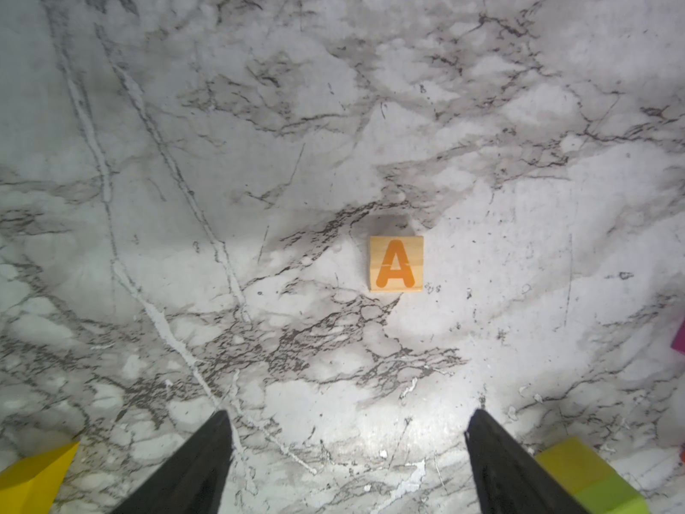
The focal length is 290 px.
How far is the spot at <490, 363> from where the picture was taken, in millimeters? 178 millimeters
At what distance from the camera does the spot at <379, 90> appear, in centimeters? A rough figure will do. 17 centimeters
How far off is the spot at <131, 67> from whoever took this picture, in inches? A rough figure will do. 6 inches
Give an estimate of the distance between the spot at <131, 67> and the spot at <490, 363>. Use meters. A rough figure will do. 0.26 meters
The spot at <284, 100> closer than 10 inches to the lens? Yes
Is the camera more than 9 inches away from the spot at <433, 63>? No
